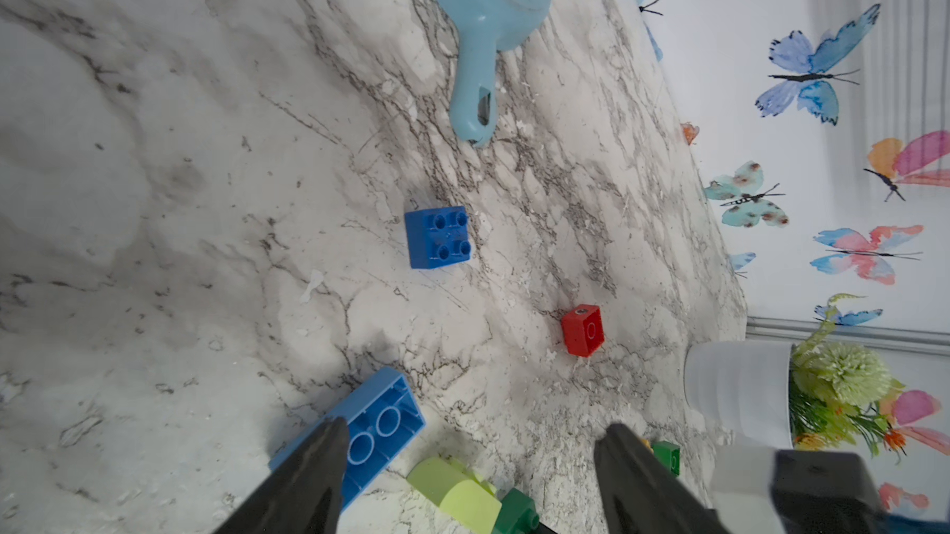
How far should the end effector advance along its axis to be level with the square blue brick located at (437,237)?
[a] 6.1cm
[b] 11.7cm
[b]

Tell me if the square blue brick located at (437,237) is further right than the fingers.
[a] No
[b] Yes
[a]

